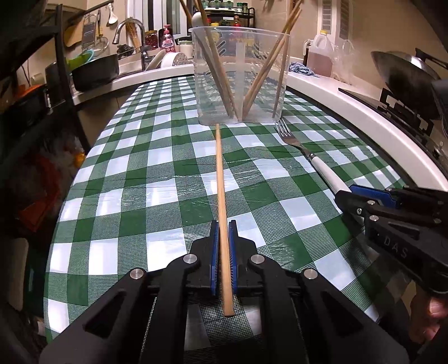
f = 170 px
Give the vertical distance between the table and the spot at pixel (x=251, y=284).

Roughly 1.5 inches

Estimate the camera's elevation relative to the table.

Roughly 4.6 inches

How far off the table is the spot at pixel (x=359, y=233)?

Roughly 0.0 inches

